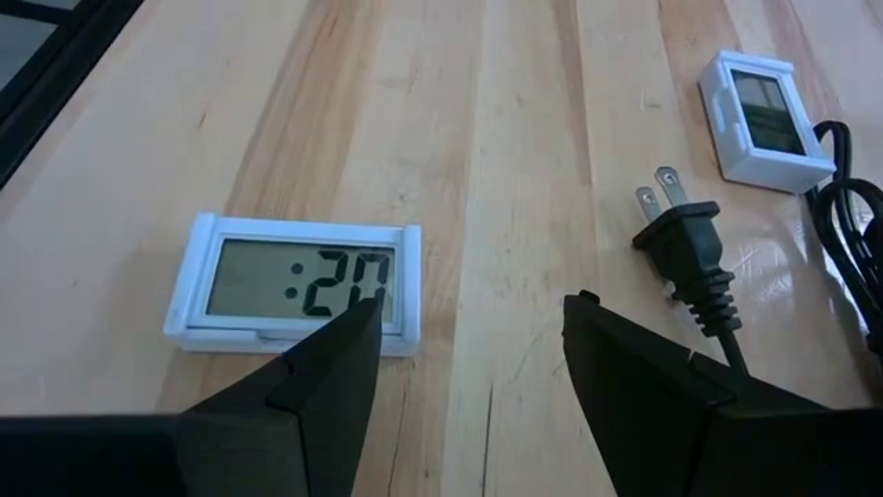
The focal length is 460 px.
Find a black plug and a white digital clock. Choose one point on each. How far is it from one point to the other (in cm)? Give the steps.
Black plug: at (679, 239), depth ≈ 13.9 cm
White digital clock: at (273, 275), depth ≈ 12.1 cm
Difference across the image ≈ 11.8 cm
Depth difference = 13.9 − 12.1 = 1.8 cm
Distance = √(difference across the image² + depth difference²) = √(11.8² + 1.8²) = 11.9 cm
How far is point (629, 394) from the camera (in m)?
0.08
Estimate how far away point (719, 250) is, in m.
0.14
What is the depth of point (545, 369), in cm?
13.2
